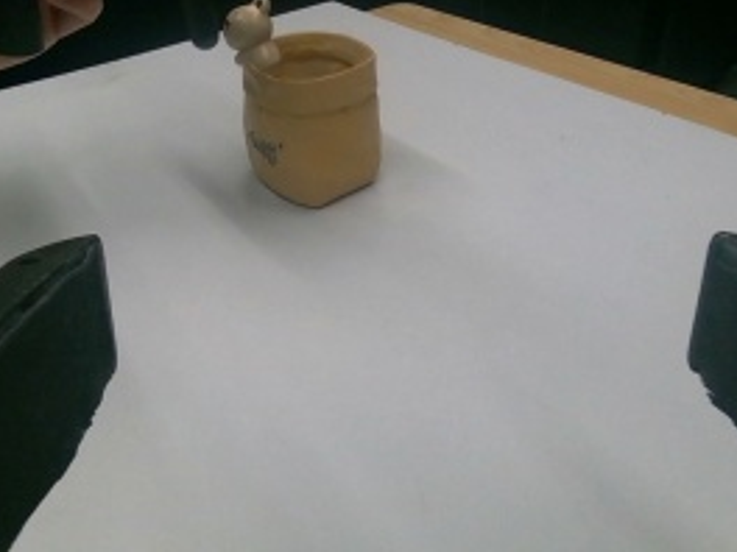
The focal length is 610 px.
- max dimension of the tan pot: 10.5 centimeters
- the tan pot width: 7.5 centimeters
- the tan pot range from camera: 31.4 centimeters
